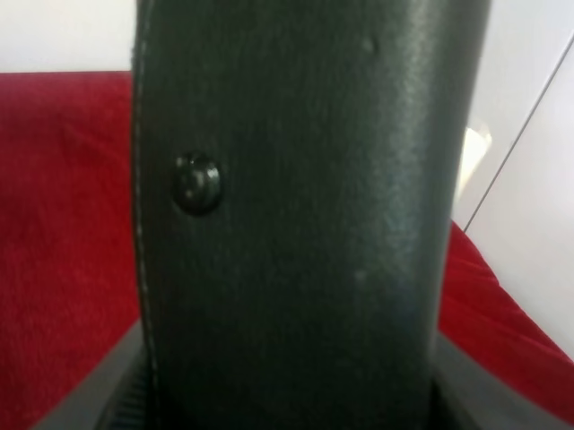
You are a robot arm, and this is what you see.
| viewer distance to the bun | Not in this picture |
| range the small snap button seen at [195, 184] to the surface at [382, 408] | 0.045 m |
